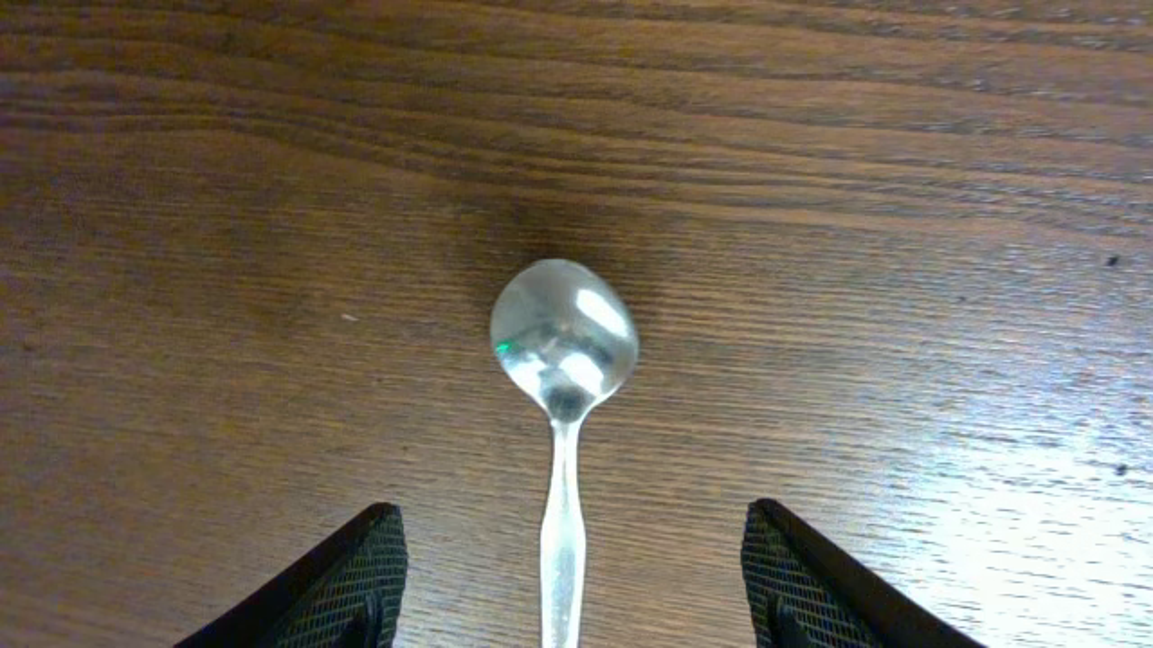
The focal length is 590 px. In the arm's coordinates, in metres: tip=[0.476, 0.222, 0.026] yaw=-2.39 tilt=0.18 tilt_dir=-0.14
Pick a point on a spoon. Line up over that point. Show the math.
Spoon: at (566, 342)
Spot straight below the gripper: (591, 437)
Error right in the picture ≈ -0.004 m
Error up in the picture ≈ 0.025 m
Picture right, in the arm's axes = (cos(yaw), sin(yaw)) = (cos(-2.39), sin(-2.39)) = (-0.731, -0.683)
Picture up, in the arm's axes = (-sin(yaw), cos(yaw)) = (0.683, -0.731)
Move = error right * picture right + error up * picture up = -0.004 * (-0.731, -0.683) + 0.025 * (0.683, -0.731) = (0.020, -0.016) m
Target = tip + move = (0.476, 0.222) + (0.020, -0.016) = (0.496, 0.206) m
Length of the move = sqrt(0.020^2 + (-0.016)^2) = 0.026 m
Lined up before moving (within 0.02 m)? 0.026 >= 0.02, so no
